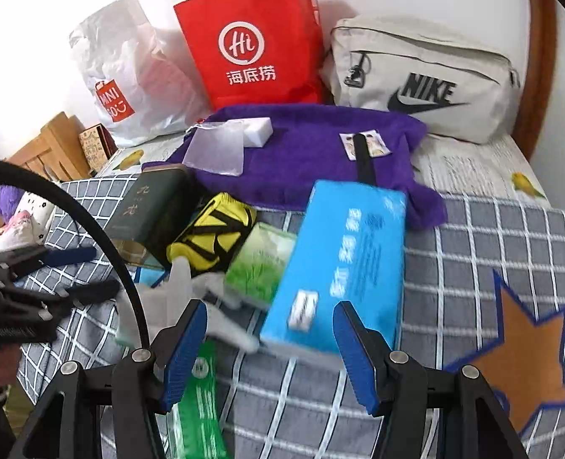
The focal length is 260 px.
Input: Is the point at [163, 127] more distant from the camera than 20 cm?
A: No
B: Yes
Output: B
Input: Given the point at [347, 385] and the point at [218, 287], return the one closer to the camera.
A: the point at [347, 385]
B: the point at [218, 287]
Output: A
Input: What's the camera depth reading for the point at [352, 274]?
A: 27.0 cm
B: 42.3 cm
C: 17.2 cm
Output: C
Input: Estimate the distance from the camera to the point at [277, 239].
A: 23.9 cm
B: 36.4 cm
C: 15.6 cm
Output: A
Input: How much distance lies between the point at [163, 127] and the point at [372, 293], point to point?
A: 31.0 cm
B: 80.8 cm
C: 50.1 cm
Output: C
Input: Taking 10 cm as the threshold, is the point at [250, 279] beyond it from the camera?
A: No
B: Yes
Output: B
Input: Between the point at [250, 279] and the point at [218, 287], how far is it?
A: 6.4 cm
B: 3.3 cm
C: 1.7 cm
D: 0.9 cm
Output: B
